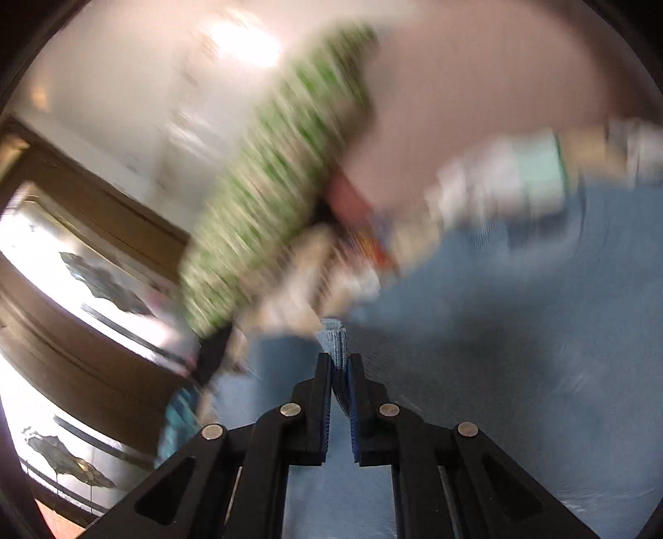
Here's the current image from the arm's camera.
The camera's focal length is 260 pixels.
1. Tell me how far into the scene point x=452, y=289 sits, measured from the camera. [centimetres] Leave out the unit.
17.8
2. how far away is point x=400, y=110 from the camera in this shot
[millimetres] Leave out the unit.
220
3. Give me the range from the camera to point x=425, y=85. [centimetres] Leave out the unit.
18.7
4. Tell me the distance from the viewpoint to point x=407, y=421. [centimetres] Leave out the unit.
7.1
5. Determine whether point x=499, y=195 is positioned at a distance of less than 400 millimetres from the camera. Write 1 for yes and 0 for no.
1
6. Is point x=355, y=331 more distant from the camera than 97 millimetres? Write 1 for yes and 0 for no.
1
